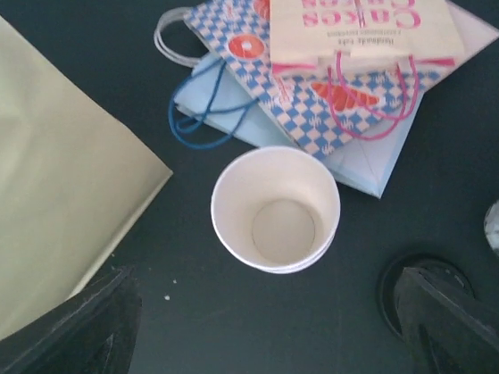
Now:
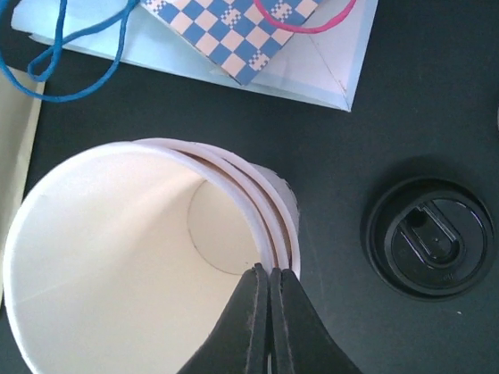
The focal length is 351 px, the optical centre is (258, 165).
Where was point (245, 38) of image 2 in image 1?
[321, 135]
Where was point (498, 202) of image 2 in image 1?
[483, 288]
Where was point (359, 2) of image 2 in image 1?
[396, 129]
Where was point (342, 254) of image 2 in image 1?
[359, 302]
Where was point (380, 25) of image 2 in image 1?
[407, 149]
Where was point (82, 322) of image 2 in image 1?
[222, 241]
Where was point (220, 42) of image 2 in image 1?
[305, 133]
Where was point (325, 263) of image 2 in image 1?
[345, 306]
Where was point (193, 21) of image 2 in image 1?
[291, 119]
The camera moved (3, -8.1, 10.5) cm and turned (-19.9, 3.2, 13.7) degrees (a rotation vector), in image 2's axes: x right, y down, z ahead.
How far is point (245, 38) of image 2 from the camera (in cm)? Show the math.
In image 1: (321, 135)
Lens distortion: small
Without the rotation = (321, 135) rotated by (19.9, -3.2, -13.7) degrees = (281, -9)
Shift in y = -9 − 38 = -47 px
Pixels from centre = -9 − 165 = -174 px
Depth = (focal length × move down − pixels from centre × move ahead) / shift = (351 × (-8.1) − (-174) × 10.5) / (-47) = (-2843.1 − (-1827)) / (-47) = -1016.1 / (-47) = 21.6 cm
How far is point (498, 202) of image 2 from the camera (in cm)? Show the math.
In image 1: (483, 288)
Lens distortion: small
Without the rotation = (483, 288) rotated by (19.9, -3.2, -13.7) degrees = (457, 111)
Shift in y = 111 − 202 = -91 px
Pixels from centre = 111 − 165 = -54 px
Depth = (focal length × move down − pixels from centre × move ahead) / shift = (351 × (-8.1) − (-54) × 10.5) / (-91) = (-2843.1 − (-567)) / (-91) = -2276.1 / (-91) = 25.0 cm
